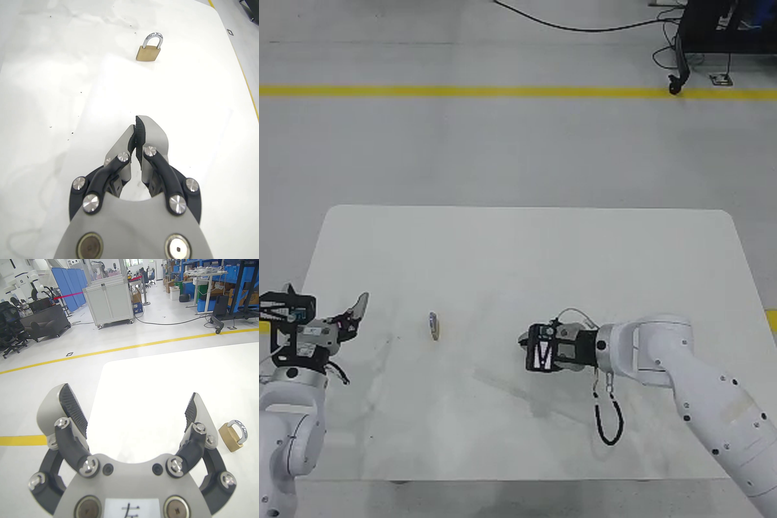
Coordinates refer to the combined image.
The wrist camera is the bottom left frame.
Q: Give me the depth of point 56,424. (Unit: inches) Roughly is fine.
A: 3in
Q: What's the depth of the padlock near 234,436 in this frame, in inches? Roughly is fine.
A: 7in
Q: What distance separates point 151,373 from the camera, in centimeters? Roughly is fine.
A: 39cm
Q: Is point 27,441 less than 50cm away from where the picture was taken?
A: no
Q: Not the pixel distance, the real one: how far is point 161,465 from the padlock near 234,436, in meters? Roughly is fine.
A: 0.21m
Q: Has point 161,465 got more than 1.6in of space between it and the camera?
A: yes
